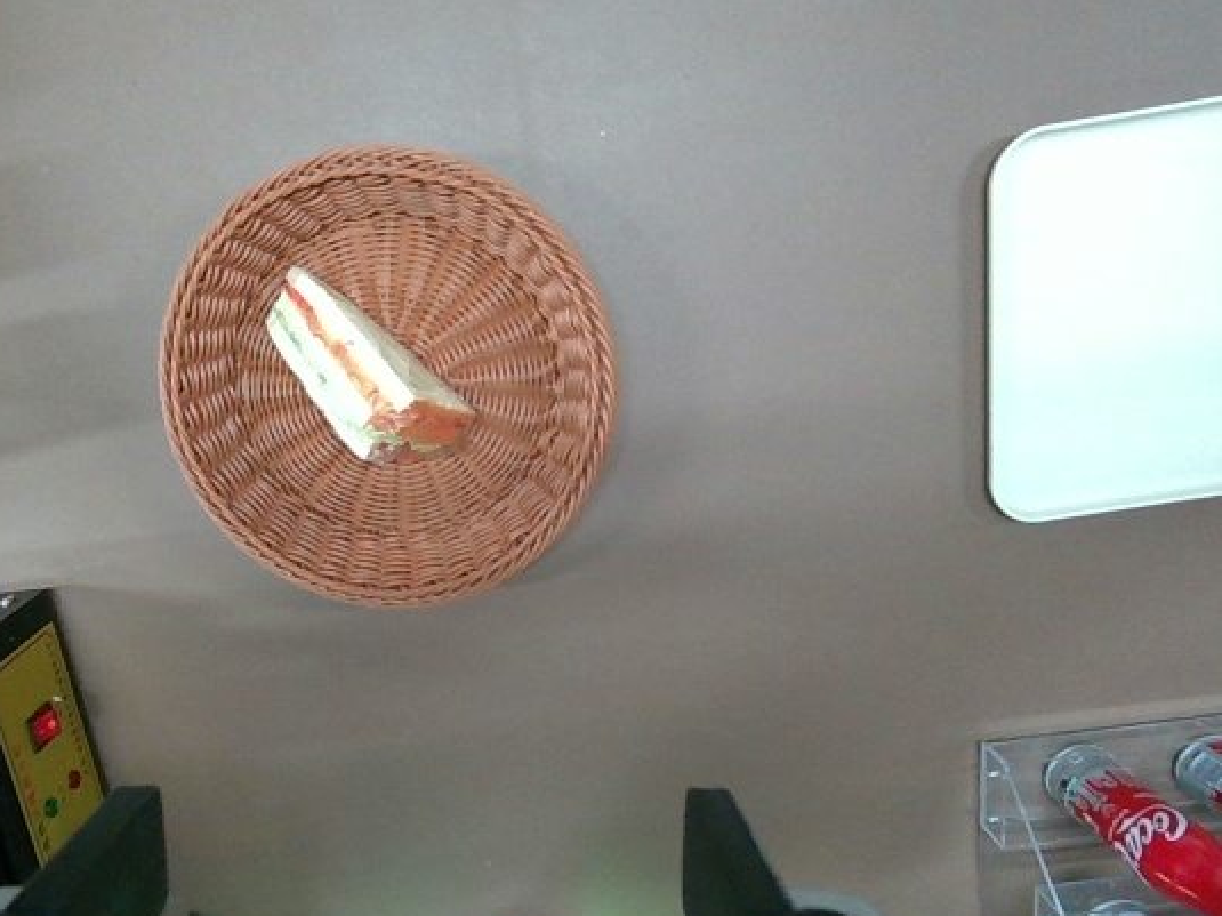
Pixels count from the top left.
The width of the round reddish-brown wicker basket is 29.2 centimeters.
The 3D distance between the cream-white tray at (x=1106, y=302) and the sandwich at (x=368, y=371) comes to 49.6 centimeters.
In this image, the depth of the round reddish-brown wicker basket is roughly 59.9 centimeters.
